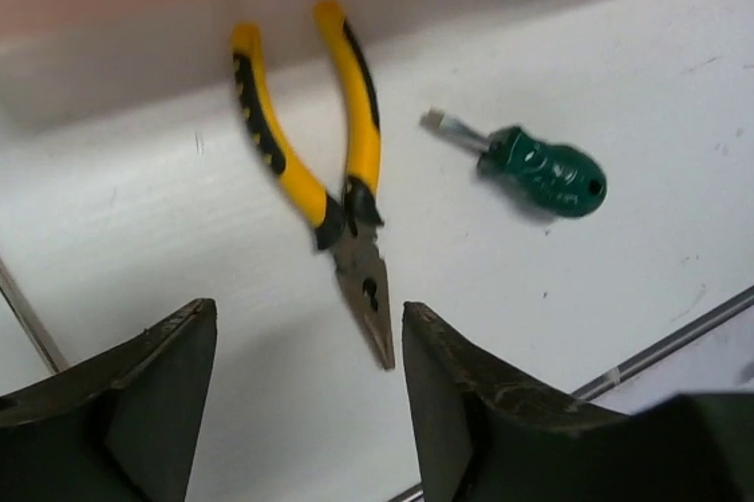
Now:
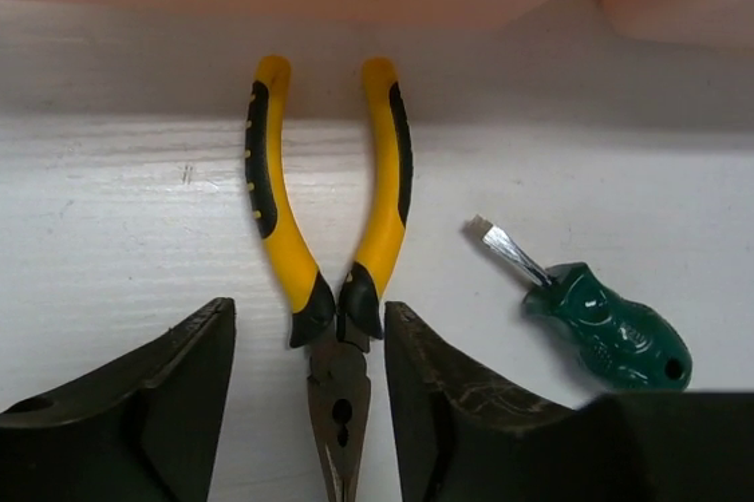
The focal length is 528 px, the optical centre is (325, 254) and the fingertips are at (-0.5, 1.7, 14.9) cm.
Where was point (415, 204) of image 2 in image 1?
[383, 113]
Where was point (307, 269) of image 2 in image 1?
[317, 192]
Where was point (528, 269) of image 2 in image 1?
[477, 141]
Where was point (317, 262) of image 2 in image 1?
[322, 183]
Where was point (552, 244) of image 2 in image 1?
[490, 113]
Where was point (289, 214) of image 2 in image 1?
[292, 152]
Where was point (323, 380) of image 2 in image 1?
[349, 269]
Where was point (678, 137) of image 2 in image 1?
out of view
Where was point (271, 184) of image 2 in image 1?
[272, 132]
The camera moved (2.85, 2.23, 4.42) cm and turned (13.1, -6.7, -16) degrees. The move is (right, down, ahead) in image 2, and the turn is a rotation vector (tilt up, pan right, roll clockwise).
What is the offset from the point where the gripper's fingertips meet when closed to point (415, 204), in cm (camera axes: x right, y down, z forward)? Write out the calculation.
In image 1: (383, 113)
Lens distortion: small
Corrected for the turn = (383, 113) rotated by (-13.1, 6.7, 16) degrees = (463, 263)
Disparity in y = 263 - 204 = 59 px
Pixels from centre = 263 - 254 = 9 px
Depth = (focal length * move down - pixels from centre * move ahead) / disparity = (528 * 2.23 - 9 * 4.42) / 59 = (1177.44 - 39.78) / 59 = 1137.66 / 59 = 19.3 cm
Right of the camera = (x - centre x) * depth / focal length = (415 - 325) * 19.3 / 528 = 3.3 cm
Down from the camera = (y - centre y) * depth / focal length = (204 - 254) * 19.3 / 528 = -1.8 cm
From the fingertips = (right, down, depth) - fingertips = (3.3, -1.8, 19.3) - (-0.5, 1.7, 14.9) = (3.8, -3.5, 4.4) cm
Between the fingers? no
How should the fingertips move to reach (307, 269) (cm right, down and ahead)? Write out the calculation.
In image 1: (317, 192)
Lens distortion: small
Corrected for the turn = (317, 192) rotated by (-13.1, 6.7, 16) degrees = (379, 321)
Disparity in x = 379 - 307 = 72 px
Pixels from centre = 379 - 325 = 54 px
Depth = (focal length * move right - pixels from centre * move ahead) / disparity = (528 * 2.85 - 54 * 4.42) / 72 = (1504.8 - 238.68) / 72 = 1266.12 / 72 = 17.6 cm
Right of the camera = (x - centre x) * depth / focal length = (307 - 325) * 17.6 / 528 = -0.6 cm
Down from the camera = (y - centre y) * depth / focal length = (269 - 254) * 17.6 / 528 = 0.5 cm
From the fingertips = (right, down, depth) - fingertips = (-0.6, 0.5, 17.6) - (-0.5, 1.7, 14.9) = (-0.1, -1.2, 2.7) cm
Between the fingers? no
